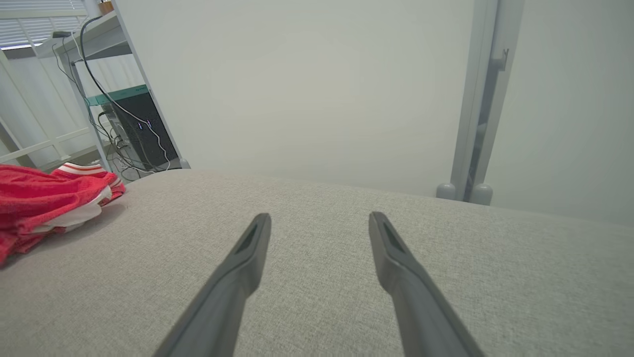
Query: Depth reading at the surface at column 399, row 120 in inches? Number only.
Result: 21.0
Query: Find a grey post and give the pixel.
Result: column 476, row 114
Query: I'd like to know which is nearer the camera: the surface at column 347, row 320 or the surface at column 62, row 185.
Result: surface at column 347, row 320
